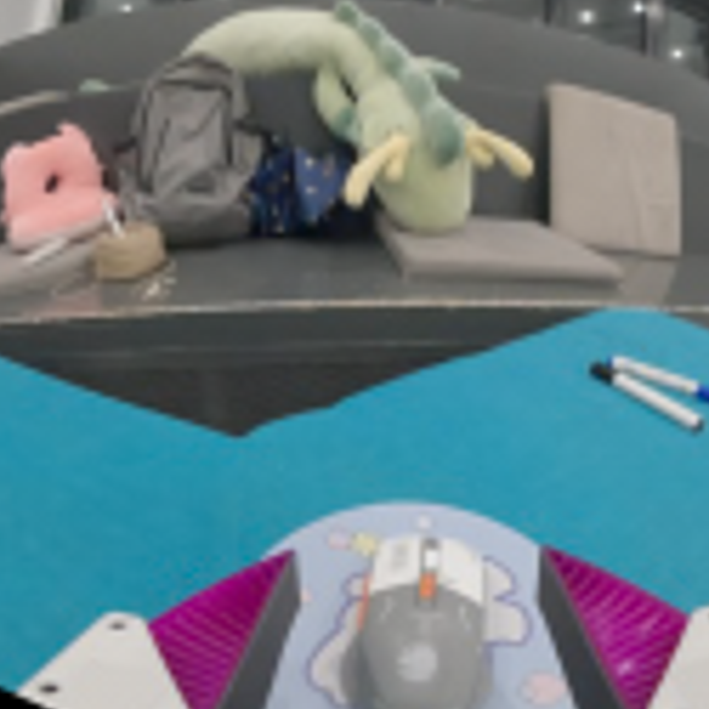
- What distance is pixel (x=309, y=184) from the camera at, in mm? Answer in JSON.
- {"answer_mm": 1015}
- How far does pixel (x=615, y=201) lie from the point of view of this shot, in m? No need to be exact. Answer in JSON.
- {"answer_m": 1.20}
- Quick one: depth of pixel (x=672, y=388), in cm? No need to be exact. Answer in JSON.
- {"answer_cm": 48}
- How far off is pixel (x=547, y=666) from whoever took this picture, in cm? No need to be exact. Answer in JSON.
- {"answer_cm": 20}
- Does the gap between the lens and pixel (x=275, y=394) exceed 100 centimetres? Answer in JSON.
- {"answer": false}
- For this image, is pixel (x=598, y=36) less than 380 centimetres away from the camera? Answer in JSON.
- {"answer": true}
